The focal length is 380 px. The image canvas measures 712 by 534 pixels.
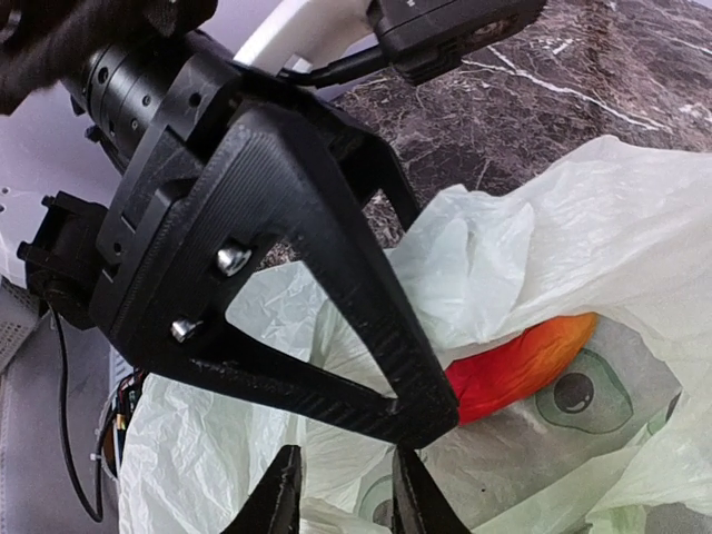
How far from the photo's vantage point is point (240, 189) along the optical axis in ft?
0.204

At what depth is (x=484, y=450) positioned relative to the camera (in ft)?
0.572

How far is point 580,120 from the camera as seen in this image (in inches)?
9.96

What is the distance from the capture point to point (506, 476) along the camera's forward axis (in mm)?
162

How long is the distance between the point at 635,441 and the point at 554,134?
0.227m

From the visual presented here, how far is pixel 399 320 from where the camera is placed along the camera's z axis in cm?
7.4

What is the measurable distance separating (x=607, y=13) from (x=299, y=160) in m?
0.486

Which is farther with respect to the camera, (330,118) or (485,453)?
(485,453)

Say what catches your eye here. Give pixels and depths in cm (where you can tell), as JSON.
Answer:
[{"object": "bag", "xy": [555, 223]}, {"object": "red-orange fruit", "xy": [523, 363], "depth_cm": 15.8}]

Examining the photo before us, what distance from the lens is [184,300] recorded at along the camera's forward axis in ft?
0.240

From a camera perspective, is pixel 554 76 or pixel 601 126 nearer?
pixel 601 126

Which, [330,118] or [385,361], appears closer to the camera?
[385,361]

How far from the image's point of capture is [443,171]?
11.28 inches

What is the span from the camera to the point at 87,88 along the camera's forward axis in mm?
102

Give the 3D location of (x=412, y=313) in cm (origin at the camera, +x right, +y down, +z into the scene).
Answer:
(1.4, 0.9, 7.8)

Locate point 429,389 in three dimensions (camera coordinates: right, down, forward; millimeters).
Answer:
(19, 27, 80)

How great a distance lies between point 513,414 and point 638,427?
70mm
